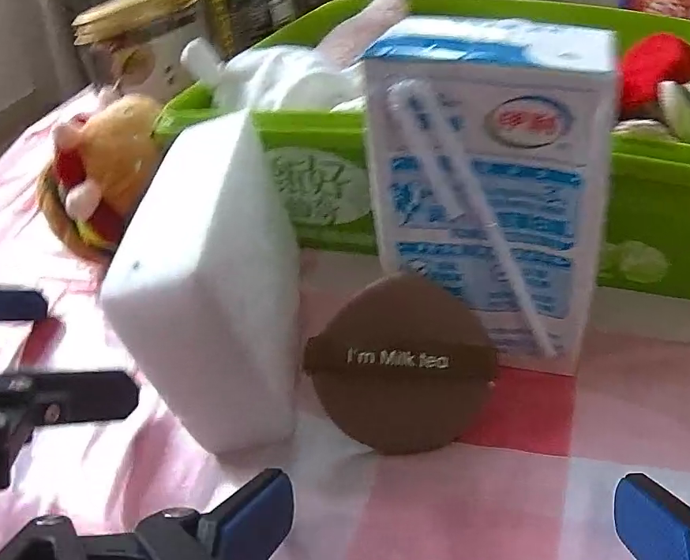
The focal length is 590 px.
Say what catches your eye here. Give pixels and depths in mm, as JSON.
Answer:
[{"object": "hamburger", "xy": [97, 180], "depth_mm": 244}, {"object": "bin", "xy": [685, 207], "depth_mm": 176}, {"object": "milk carton", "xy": [488, 199], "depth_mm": 155}, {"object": "sponge", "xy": [211, 286], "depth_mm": 142}, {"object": "puff", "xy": [401, 364], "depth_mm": 170}]

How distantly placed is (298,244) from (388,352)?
101mm

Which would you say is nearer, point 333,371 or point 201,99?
point 333,371

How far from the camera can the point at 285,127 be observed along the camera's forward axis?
0.705ft

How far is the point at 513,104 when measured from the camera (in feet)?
0.443

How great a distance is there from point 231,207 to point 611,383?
13.2 cm

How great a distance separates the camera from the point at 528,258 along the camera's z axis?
16.2 cm

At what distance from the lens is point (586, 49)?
0.133 m

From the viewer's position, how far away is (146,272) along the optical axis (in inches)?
5.57

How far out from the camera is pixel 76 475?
18.7 centimetres

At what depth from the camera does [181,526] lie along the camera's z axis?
0.291ft

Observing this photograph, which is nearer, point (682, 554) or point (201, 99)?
point (682, 554)

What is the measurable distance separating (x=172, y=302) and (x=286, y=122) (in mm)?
101

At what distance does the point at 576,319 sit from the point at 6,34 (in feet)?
6.042

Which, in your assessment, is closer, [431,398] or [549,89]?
[549,89]

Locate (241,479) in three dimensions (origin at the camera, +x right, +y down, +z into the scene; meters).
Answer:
(-0.034, 0.060, 0.173)

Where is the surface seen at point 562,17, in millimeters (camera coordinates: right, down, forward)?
(128, -169, 327)

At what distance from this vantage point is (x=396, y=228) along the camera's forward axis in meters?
0.172
